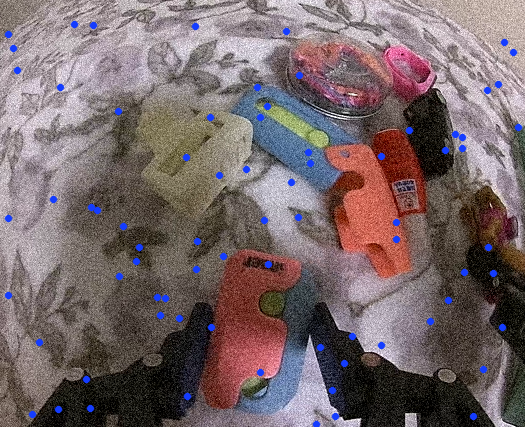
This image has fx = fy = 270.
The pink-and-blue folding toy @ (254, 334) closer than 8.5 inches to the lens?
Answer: yes
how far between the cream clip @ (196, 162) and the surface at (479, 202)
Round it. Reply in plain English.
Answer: Around 7 inches, point to point.
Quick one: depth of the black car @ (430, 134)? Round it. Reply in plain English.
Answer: 5 inches.
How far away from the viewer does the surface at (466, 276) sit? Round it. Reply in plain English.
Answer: It's roughly 5 inches from the lens.
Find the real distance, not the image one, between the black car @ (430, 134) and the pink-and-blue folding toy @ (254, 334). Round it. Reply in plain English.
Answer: Just about 6 inches.
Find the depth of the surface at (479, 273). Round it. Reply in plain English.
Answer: About 5 inches.
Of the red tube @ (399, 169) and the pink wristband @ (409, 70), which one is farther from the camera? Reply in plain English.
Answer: That's the pink wristband.
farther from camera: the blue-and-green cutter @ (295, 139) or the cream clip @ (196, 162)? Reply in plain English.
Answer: The farther one is the blue-and-green cutter.
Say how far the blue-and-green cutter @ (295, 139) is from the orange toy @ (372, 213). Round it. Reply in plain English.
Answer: Best guess: 2 inches.
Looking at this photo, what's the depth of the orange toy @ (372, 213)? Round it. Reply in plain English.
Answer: The depth is 5 inches.
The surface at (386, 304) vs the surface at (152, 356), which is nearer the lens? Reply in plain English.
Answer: The surface at (152, 356) is closer.
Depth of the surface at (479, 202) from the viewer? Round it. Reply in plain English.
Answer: Roughly 5 inches from the viewpoint.
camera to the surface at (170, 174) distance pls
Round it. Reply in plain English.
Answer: Maybe 5 inches.
